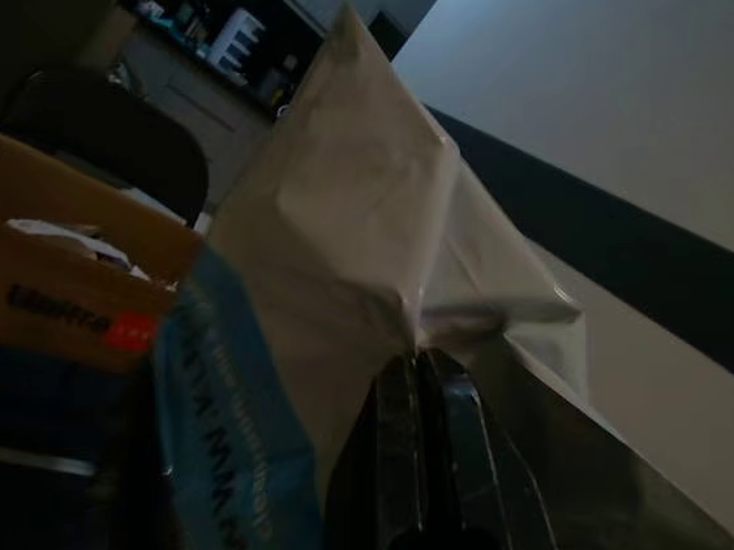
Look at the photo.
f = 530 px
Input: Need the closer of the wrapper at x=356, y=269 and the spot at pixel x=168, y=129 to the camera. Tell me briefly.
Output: the wrapper at x=356, y=269
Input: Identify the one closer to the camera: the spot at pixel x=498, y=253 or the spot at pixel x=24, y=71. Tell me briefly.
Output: The spot at pixel x=498, y=253 is closer.
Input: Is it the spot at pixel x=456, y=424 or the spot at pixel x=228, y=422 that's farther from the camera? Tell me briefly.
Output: The spot at pixel x=228, y=422 is further.
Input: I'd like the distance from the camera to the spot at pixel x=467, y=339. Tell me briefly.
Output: 12.1 cm from the camera.
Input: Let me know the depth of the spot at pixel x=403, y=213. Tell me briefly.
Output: I'd say 12.0 cm.
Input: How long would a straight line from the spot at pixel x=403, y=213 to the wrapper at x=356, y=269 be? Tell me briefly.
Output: That's roughly 1.8 cm.
